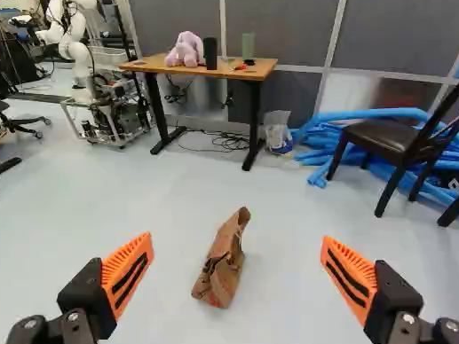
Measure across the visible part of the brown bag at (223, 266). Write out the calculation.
Physical size ≈ 44.5 cm
Edge pixels: (208, 302), (248, 211)
Size in the image = sqrt((248 - 208)^2 + (302 - 211)^2) = 99 px
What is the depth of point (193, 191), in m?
1.549
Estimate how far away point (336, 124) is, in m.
1.758
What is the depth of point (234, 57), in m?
1.737
